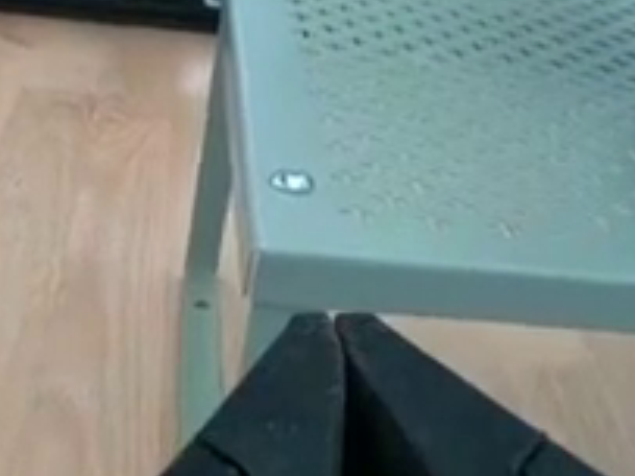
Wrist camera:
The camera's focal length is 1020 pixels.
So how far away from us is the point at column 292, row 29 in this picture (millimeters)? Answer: It's about 309 millimeters away.
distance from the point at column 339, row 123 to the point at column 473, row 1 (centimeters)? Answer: Best guess: 13.7 centimeters.
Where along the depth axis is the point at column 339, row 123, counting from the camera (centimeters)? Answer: Maybe 25.2 centimeters.
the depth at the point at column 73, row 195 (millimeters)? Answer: 507 millimeters from the camera.
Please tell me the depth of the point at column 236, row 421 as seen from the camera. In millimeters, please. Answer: The point at column 236, row 421 sits about 78 millimeters away.
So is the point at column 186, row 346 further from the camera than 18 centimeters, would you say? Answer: yep
